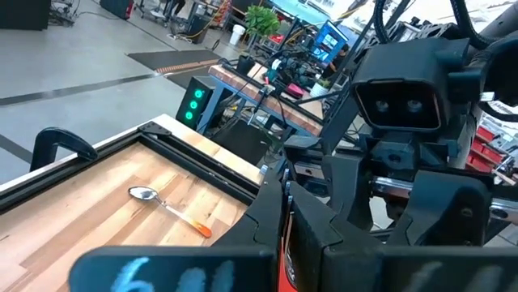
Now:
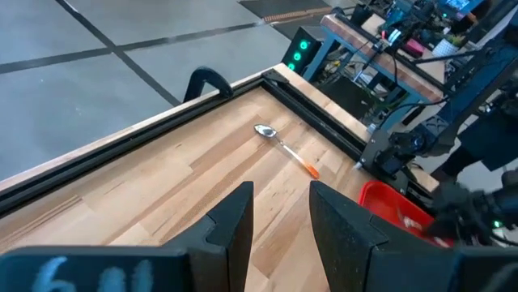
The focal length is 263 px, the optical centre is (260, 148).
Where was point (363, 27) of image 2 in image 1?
[248, 75]
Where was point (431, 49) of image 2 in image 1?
[309, 91]
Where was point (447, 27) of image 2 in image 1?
[318, 74]
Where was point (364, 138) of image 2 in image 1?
[257, 180]
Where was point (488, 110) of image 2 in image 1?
[358, 138]
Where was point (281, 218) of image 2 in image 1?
out of view
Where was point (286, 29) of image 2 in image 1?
[179, 79]
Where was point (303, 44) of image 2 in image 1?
[198, 92]
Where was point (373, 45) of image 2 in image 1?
[259, 90]
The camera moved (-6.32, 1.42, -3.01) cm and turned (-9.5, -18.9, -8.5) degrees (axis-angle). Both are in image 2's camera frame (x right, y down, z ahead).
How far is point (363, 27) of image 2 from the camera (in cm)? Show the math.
In image 1: (248, 75)
Lens distortion: small
With the camera's turn undone = (248, 75) rotated by (9.5, 18.9, 8.5) degrees = (355, 26)
Parallax in x = 355 - 363 = -8 px, too small to triangulate
Estimated depth ≈ 159.1 cm
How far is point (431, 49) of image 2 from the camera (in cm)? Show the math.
In image 1: (309, 91)
Lens distortion: small
With the camera's turn undone = (309, 91) rotated by (9.5, 18.9, 8.5) degrees = (428, 48)
Parallax in x = 428 - 431 = -3 px, too small to triangulate
Estimated depth ≈ 197.7 cm
